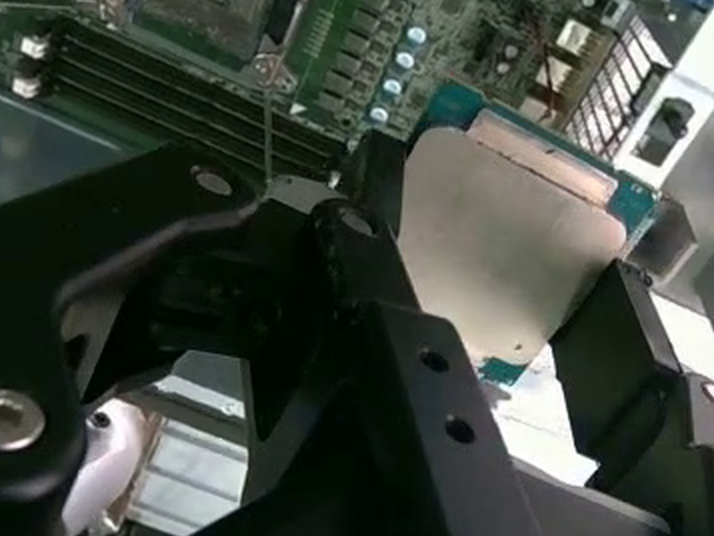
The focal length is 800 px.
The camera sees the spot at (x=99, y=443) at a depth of 490mm.
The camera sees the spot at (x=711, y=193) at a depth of 387mm.
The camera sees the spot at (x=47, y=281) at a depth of 81mm.
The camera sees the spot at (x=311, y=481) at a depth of 79mm.
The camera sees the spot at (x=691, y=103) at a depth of 204mm.
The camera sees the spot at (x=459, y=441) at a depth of 81mm.
